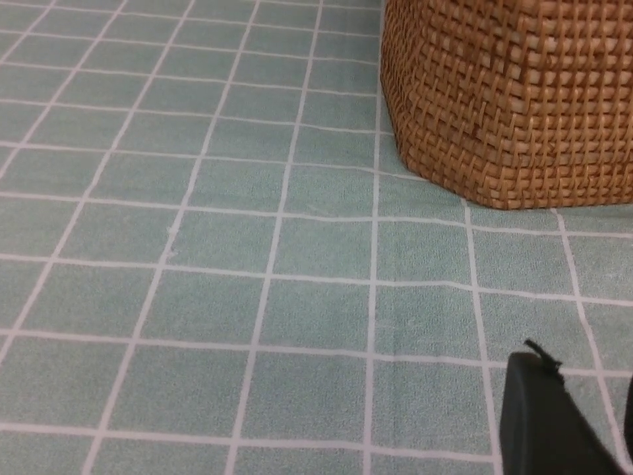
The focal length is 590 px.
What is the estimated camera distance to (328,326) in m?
0.252

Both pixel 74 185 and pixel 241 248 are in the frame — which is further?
pixel 74 185

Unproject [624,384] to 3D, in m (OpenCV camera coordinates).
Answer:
(0.125, 0.060, 0.234)

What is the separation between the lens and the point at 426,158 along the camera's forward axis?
313 mm

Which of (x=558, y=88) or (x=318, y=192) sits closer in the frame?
(x=558, y=88)

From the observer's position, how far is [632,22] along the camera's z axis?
240 millimetres

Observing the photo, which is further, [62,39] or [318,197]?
[62,39]

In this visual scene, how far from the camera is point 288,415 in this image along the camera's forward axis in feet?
0.731

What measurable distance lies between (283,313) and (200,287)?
0.040 metres

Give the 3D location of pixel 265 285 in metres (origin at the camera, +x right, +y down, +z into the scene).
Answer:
(-0.023, 0.022, 0.267)

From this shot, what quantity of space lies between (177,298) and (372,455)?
107 mm

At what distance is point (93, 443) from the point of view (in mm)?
215

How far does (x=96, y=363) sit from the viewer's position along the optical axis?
0.781ft

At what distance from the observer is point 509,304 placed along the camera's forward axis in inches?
10.32

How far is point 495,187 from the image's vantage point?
29.5 centimetres

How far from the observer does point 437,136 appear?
0.988 ft

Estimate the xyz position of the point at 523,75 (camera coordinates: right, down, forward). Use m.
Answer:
(0.090, -0.071, 0.256)

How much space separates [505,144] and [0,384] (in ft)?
0.769

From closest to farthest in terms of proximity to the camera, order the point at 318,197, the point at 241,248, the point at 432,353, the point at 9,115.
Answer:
the point at 432,353
the point at 241,248
the point at 318,197
the point at 9,115

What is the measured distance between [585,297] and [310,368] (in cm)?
13.1

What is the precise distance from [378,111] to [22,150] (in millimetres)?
201

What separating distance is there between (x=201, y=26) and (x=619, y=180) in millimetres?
302

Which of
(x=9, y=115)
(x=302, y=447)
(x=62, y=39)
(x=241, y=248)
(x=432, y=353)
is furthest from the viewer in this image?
(x=62, y=39)
